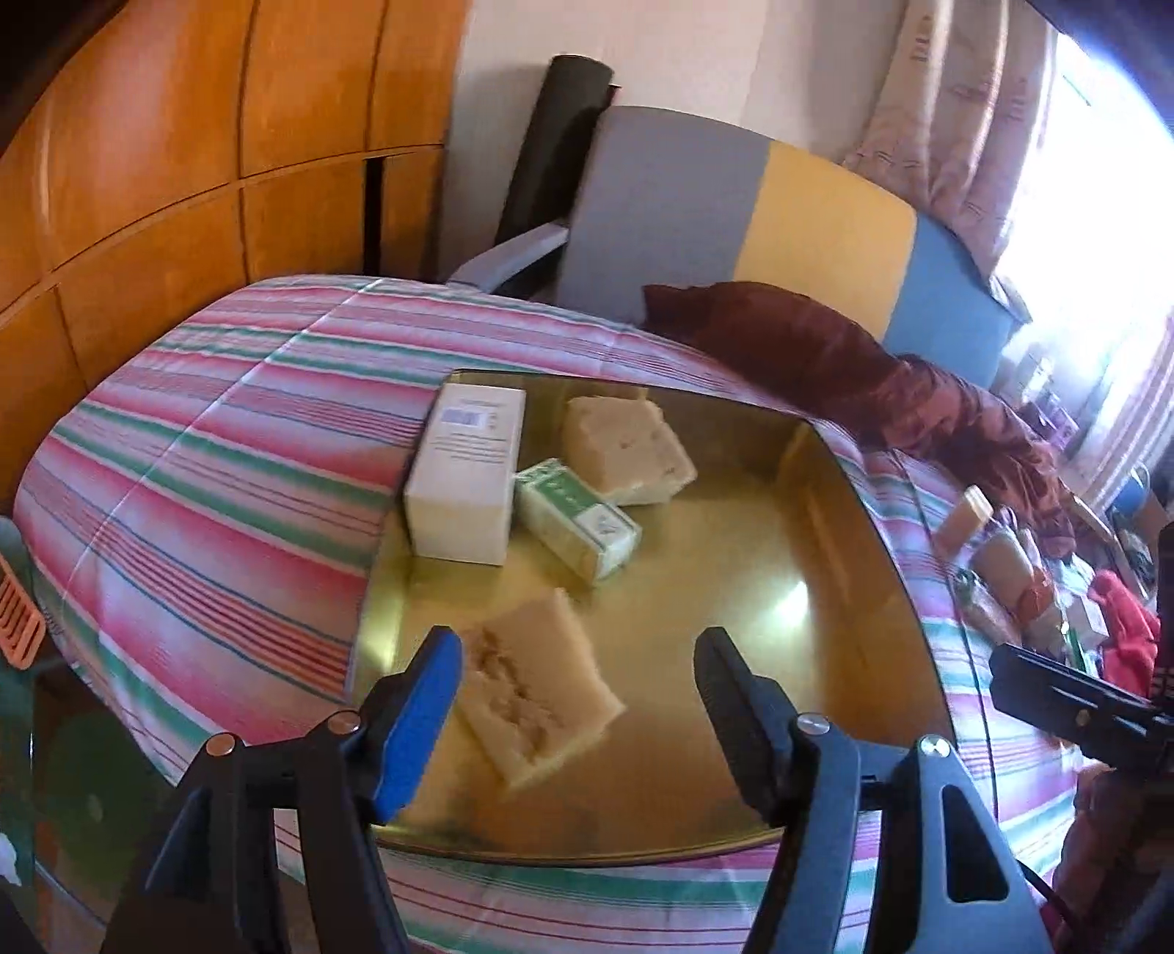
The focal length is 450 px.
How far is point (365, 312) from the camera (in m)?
0.432
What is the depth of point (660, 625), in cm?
23.5
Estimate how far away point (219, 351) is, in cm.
35.4
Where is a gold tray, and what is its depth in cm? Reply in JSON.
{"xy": [772, 551], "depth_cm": 28.5}
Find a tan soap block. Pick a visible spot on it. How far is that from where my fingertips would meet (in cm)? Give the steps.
Where the fingertips would meet: at (575, 631), depth ≈ 13.1 cm
Tan soap block: at (621, 445), depth ≈ 26.7 cm
Forward = object depth - fingertip depth = 26.7 - 13.1 = 13.6 cm
Right of the fingertips ≈ 2.7 cm
Down from the fingertips ≈ -7.5 cm
Distance = √(forward² + right² + down²) = √(13.6² + 2.7² + (-7.5)²) = 15.8 cm
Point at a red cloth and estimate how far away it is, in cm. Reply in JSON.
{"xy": [780, 339], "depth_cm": 41.5}
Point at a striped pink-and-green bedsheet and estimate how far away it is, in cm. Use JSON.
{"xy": [202, 511], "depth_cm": 22.6}
